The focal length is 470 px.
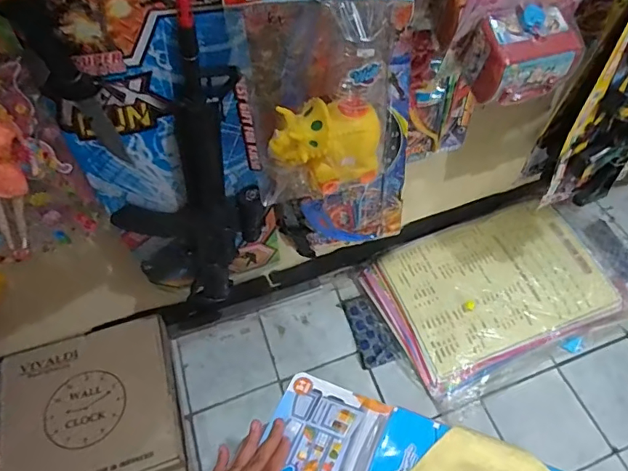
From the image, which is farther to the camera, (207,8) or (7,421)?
(7,421)

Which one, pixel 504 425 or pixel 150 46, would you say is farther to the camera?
pixel 504 425

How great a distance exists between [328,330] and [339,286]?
0.116 metres

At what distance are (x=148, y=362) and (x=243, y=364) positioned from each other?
0.691 ft

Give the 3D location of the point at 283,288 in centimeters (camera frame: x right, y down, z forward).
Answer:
(-7.3, 13.3, 119.0)

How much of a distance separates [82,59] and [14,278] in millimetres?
534

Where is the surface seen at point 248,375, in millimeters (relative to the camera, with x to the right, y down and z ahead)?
(-148, 320, 1096)

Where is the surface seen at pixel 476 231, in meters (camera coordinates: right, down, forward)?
(0.424, -0.010, 1.202)

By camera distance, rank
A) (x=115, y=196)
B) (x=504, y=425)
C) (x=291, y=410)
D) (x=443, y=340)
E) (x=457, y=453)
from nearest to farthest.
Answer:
(x=457, y=453), (x=291, y=410), (x=115, y=196), (x=504, y=425), (x=443, y=340)

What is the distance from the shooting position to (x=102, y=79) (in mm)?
555

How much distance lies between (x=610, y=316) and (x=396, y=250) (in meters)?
0.533

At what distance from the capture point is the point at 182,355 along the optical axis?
1111 mm

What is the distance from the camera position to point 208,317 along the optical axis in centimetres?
115.6

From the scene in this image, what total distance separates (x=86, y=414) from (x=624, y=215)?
4.532 feet

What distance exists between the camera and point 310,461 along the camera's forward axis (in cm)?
45.1

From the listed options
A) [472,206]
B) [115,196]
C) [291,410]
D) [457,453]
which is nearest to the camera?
[457,453]

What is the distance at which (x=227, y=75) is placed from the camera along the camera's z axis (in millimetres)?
572

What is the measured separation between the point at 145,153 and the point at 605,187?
30.04 inches

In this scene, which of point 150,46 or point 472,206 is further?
point 472,206

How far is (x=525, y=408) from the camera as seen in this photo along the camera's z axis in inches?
37.97

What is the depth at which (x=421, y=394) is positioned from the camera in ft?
3.349

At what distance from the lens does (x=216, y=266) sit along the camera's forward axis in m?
0.859

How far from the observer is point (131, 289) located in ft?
3.307
